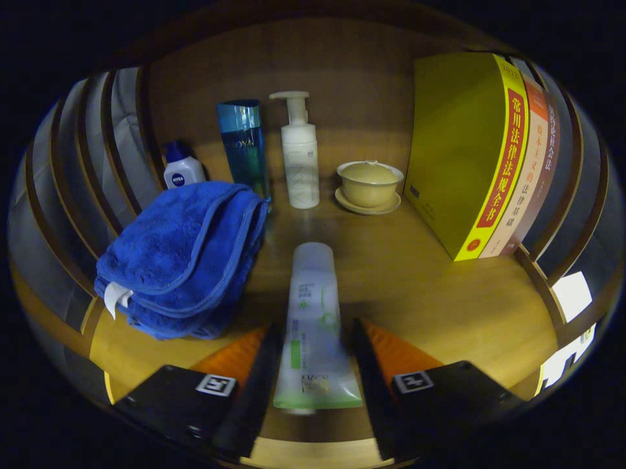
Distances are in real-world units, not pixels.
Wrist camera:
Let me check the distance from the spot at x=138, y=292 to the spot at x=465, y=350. About 273 mm.
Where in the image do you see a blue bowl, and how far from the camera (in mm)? Not found.
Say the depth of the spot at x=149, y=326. About 114 mm.
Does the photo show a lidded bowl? Yes.
